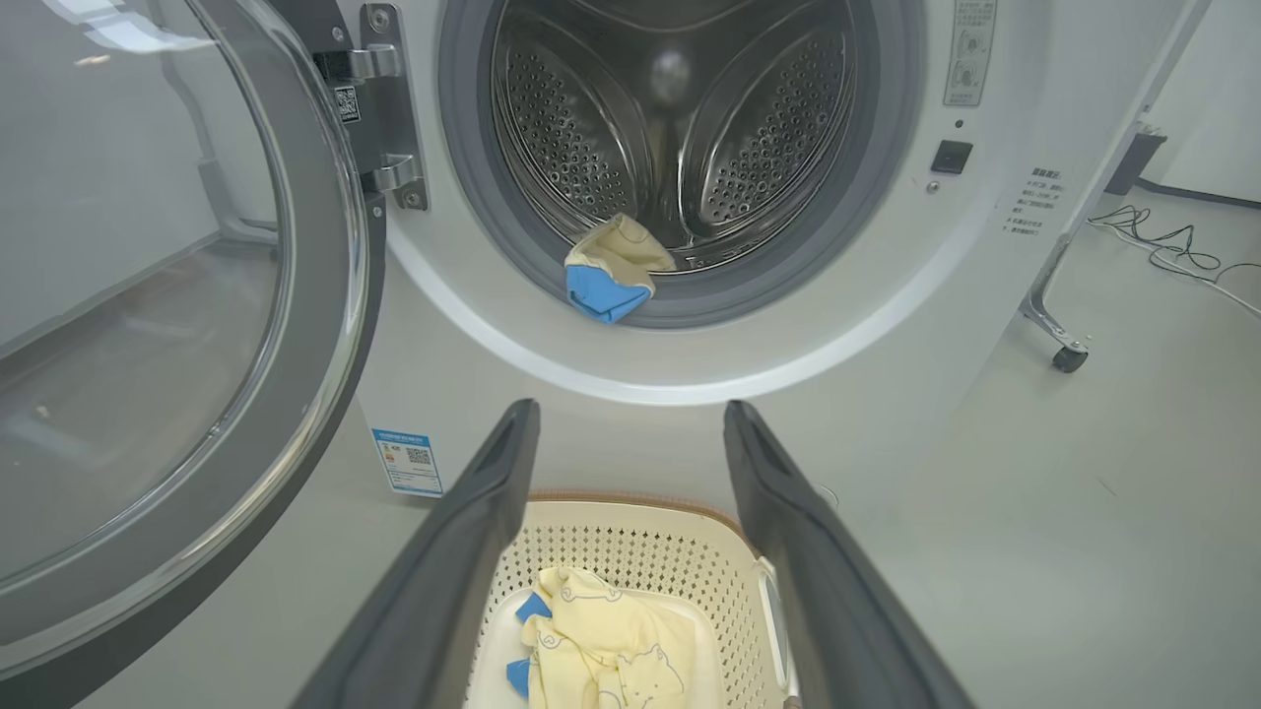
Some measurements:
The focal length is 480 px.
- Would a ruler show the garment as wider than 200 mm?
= No.
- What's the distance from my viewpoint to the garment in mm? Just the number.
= 416
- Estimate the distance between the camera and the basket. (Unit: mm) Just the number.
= 490
